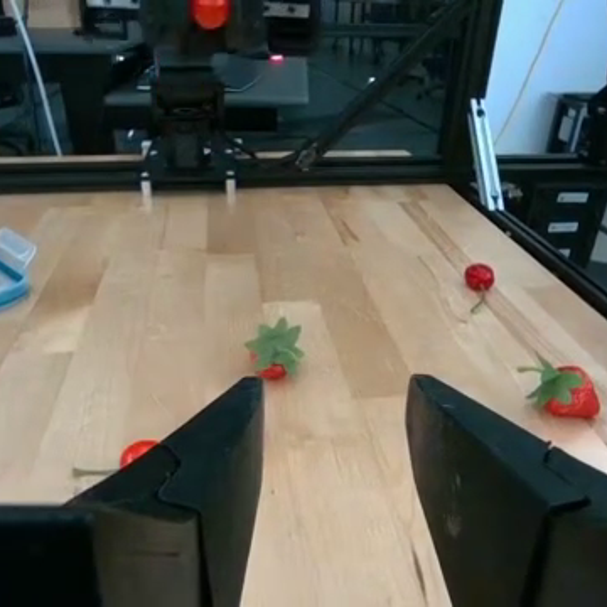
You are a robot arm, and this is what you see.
Operator: how far left-right is the small round red toy berry seen at (478, 272) relative to the hand
Robot: About 15.9 cm right.
Operator: how far do the fingers have to go forward to get to the small round red toy berry seen at (478, 272)
Robot: 37.1 cm.
